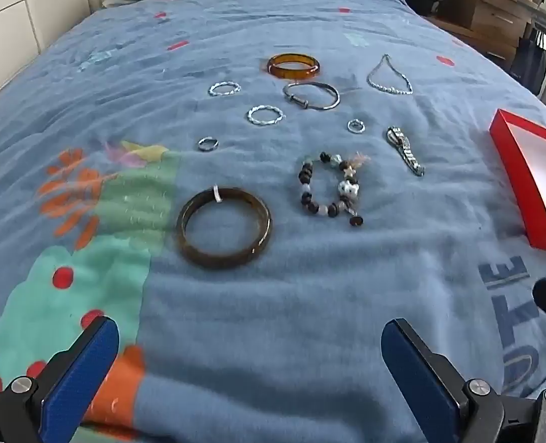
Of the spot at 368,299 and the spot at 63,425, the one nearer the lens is the spot at 63,425.
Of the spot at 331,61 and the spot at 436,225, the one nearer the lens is the spot at 436,225.
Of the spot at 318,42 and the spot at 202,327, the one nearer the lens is the spot at 202,327.
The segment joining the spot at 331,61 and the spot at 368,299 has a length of 38.8 cm.
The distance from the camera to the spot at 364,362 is 17.2 cm.
